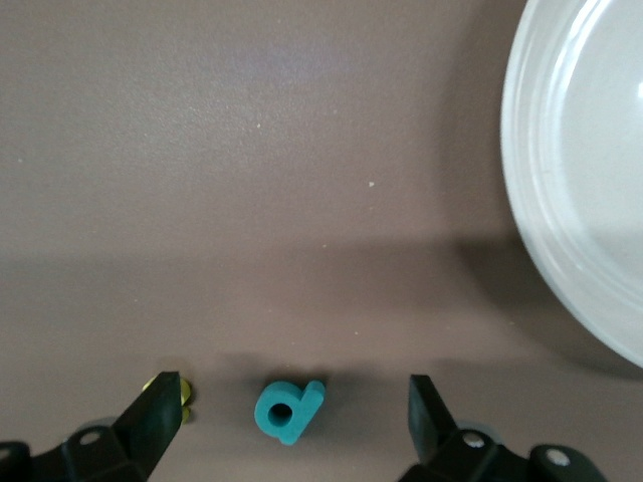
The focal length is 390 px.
> Has the point at (x=358, y=345) got more than 10 cm of space between it and the camera?
yes
> In this picture, how far from the camera is the point at (x=590, y=39)?
The camera is separated from the point at (x=590, y=39) by 13.8 cm.
> How much extra depth does the point at (x=457, y=239) have over the point at (x=444, y=439)?
Along the optical axis, the point at (x=457, y=239) is offset behind the point at (x=444, y=439) by 4.9 cm.
> What's the camera depth reading for the point at (x=576, y=386)?
The point at (x=576, y=386) sits 16.4 cm from the camera.
> Work out how far the point at (x=163, y=324) is from the camera's viewpoint.
The estimated depth of the point at (x=163, y=324) from the camera is 18.2 cm.
> What's the camera depth reading for the point at (x=45, y=184)?
In camera coordinates, the point at (x=45, y=184) has a depth of 17.8 cm.
